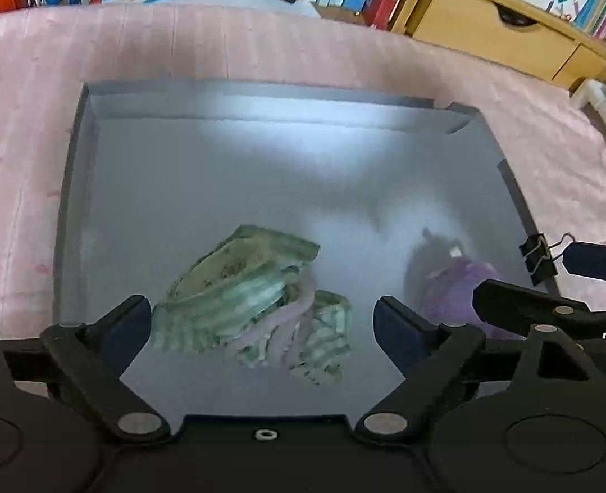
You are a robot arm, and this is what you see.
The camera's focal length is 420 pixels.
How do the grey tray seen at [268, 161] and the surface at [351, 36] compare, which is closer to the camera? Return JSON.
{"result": "grey tray seen at [268, 161]"}
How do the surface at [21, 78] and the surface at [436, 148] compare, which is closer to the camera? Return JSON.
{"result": "surface at [21, 78]"}
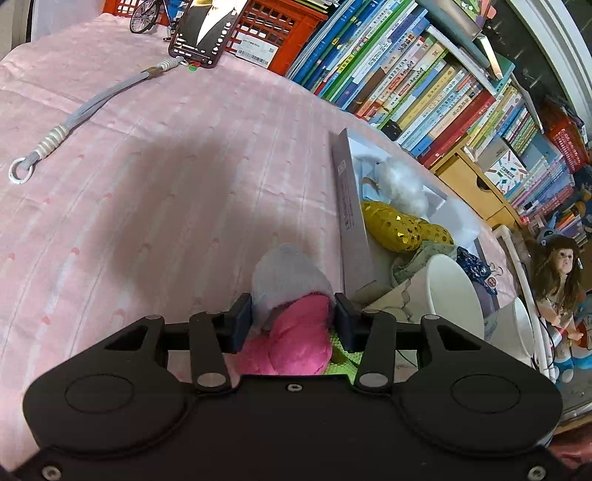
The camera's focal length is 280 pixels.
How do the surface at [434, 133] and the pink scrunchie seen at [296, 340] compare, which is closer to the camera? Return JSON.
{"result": "pink scrunchie seen at [296, 340]"}
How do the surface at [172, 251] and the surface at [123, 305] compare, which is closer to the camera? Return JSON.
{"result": "surface at [123, 305]"}
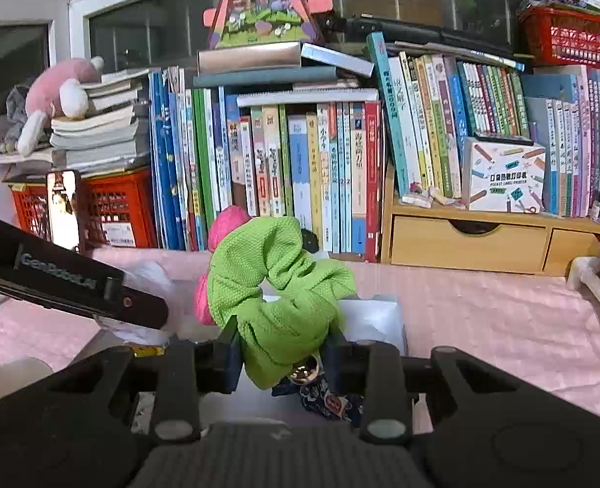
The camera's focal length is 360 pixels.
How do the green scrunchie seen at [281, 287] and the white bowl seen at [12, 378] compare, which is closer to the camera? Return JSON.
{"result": "green scrunchie"}
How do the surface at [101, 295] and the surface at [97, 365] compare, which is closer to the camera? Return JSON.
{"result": "surface at [97, 365]"}
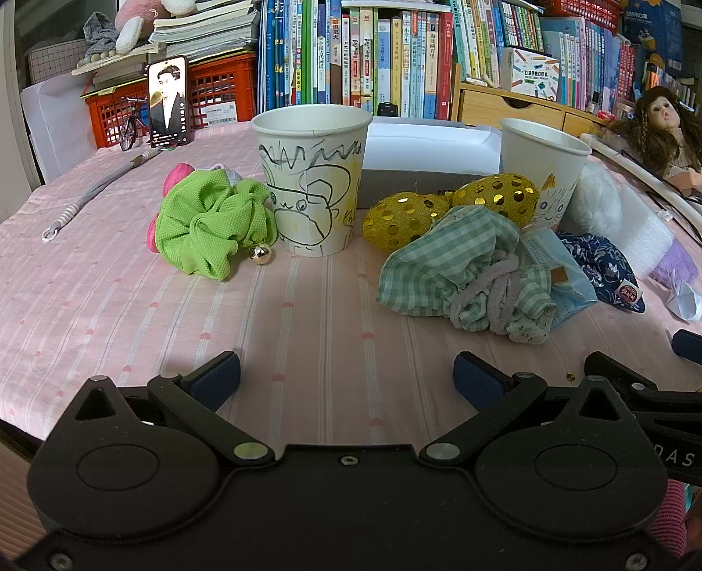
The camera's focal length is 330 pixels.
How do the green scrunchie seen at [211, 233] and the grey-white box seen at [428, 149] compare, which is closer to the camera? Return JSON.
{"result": "green scrunchie"}
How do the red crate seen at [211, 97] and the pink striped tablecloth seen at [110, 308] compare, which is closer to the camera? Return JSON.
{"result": "pink striped tablecloth"}
